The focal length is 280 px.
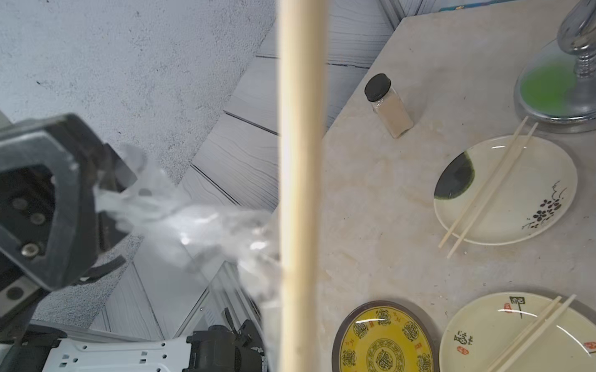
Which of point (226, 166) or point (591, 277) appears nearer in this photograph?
point (591, 277)

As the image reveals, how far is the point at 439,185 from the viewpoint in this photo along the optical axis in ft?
1.383

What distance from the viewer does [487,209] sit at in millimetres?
368

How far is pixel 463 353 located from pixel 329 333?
0.649 feet

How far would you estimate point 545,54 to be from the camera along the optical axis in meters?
0.418

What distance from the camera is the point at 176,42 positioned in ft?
1.787

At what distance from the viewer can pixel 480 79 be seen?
1.585 feet

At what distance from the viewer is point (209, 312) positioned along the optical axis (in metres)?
0.653

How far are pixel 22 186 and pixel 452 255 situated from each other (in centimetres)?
42.2

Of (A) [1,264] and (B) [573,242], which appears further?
(B) [573,242]

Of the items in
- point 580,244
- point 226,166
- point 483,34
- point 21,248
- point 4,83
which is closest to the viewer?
point 21,248

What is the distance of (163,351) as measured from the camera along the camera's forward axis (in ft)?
1.252

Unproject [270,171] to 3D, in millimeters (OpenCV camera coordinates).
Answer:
(-68, -29, 709)

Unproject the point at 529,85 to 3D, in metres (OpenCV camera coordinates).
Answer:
(0.316, -0.125, 0.405)

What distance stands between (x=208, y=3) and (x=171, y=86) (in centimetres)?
15.4

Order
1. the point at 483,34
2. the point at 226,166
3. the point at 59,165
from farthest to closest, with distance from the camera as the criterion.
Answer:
the point at 226,166 → the point at 483,34 → the point at 59,165

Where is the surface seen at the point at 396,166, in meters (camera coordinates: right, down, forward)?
(0.175, -0.028, 0.509)

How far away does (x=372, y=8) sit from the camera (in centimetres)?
70.6

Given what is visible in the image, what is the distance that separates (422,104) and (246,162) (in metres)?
0.386

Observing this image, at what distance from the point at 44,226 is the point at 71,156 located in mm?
51

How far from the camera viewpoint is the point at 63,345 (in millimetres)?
352

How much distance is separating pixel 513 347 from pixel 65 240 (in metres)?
0.386

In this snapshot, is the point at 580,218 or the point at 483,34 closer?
the point at 580,218
